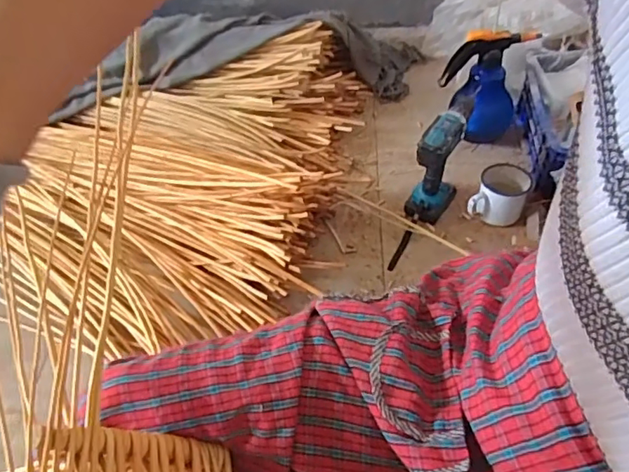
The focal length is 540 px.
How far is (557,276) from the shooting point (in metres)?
0.28

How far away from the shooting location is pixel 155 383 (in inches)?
18.03

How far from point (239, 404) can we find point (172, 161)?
732 millimetres

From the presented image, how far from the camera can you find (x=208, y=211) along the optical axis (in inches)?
39.62

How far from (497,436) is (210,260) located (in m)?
0.69

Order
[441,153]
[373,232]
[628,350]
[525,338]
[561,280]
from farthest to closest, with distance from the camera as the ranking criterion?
[373,232], [441,153], [525,338], [561,280], [628,350]

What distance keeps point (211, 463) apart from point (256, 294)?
1.625ft

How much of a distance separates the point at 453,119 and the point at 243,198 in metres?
0.41

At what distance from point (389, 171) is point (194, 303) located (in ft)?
1.70

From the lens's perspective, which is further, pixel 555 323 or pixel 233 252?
pixel 233 252

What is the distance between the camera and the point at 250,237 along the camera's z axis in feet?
3.13

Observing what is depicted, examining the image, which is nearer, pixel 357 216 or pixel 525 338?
pixel 525 338

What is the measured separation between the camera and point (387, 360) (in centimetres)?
45.0

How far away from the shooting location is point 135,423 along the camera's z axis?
450mm

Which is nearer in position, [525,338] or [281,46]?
[525,338]

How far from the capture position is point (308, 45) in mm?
1264

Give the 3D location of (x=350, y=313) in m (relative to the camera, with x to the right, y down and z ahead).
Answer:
(0.034, 0.073, 0.505)

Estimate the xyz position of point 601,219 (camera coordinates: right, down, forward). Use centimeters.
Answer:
(12.4, -0.7, 23.4)

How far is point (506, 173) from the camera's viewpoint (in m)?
1.07

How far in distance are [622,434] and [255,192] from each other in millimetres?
784

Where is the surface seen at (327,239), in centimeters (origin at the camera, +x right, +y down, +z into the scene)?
(2.6, 0.8, 107.3)

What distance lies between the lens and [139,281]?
104.6cm

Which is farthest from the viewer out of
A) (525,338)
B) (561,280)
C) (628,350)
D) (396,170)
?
(396,170)
